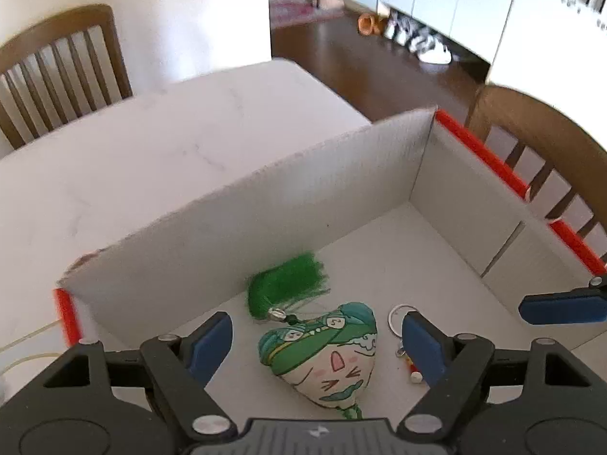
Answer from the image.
> Along the viewing direction, how far away is the white cardboard box at (245, 220) in cm? Tell me briefly.
21.7 centimetres, roughly.
> So how far away from us is the heart-shaped plush charm at (329, 357) in this picture in cm? Answer in a sentence.
It's roughly 20.6 centimetres from the lens.
> In this image, is the green tassel at (286, 282) narrower than 2 centimetres? Write 1 for yes and 0 for no.
0
> Now determine: the green tassel at (286, 282) or the white table at (81, 181), which is farther from the camera? Tell me briefly.
The white table, by depth.
> If you measured straight from the white table at (81, 181) to the green tassel at (286, 282) with a ruler, what would you get in cm? Tell me briefly.
26.8 centimetres or so.
